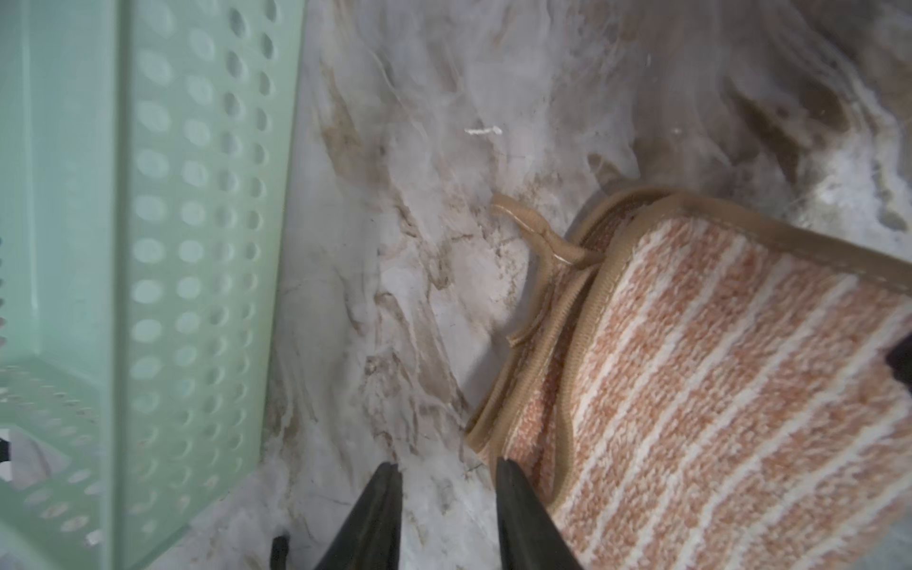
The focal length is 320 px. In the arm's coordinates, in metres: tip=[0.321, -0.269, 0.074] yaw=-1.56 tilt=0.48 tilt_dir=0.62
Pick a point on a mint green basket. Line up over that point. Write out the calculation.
Mint green basket: pixel (147, 91)
Spot straight below the gripper: (488, 392)
Gap right in the image ~ -0.101 m
Gap up in the image ~ 0.111 m
Image right, in the arm's axes = (cos(yaw), sin(yaw)) = (cos(-1.56), sin(-1.56)) = (0.011, -1.000)
Image up, in the arm's axes = (-sin(yaw), cos(yaw)) = (1.000, 0.011)
Move = gap right * image right + gap up * image up = -0.101 * (0.011, -1.000) + 0.111 * (1.000, 0.011) = (0.110, 0.102) m
Target = tip + move = (0.321, -0.269) + (0.110, 0.102) = (0.431, -0.167) m
Length of the move = sqrt(0.110**2 + 0.102**2) = 0.150 m
Lined up already (within 0.02 m)? 0.150 >= 0.02, so no
